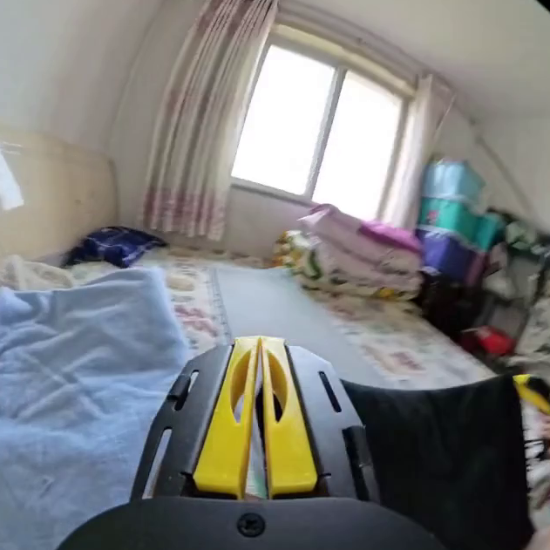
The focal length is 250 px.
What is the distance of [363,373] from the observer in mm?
704

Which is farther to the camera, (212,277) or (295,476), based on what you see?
(212,277)

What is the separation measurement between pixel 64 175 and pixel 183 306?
102.0cm

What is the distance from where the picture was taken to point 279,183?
215.2 centimetres

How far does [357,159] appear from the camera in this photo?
2242mm

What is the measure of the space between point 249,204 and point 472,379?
1842 millimetres

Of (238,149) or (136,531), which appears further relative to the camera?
(238,149)

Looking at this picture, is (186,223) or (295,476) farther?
(186,223)

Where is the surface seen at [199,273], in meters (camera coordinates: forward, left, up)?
(1.311, 0.413, 0.019)

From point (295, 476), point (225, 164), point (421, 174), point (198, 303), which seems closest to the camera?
point (295, 476)

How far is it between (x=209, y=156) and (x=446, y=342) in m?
2.005

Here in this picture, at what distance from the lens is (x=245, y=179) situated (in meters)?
1.919

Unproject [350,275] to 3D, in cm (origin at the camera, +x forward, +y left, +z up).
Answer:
(144.9, -45.5, 0.6)

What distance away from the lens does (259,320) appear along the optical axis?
87.9 cm

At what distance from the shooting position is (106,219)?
4.890ft

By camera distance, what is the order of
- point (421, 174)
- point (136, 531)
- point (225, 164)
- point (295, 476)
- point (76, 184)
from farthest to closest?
point (421, 174)
point (225, 164)
point (76, 184)
point (295, 476)
point (136, 531)

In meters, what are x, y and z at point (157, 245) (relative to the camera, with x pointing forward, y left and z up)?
(1.627, 0.822, 0.239)

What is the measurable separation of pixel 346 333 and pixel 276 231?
3.972ft

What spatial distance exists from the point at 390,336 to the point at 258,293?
67.8cm

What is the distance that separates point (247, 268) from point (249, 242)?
0.371m

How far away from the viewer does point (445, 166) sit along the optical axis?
1774 millimetres

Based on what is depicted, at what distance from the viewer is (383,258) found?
148.6 centimetres

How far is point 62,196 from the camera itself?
0.956m
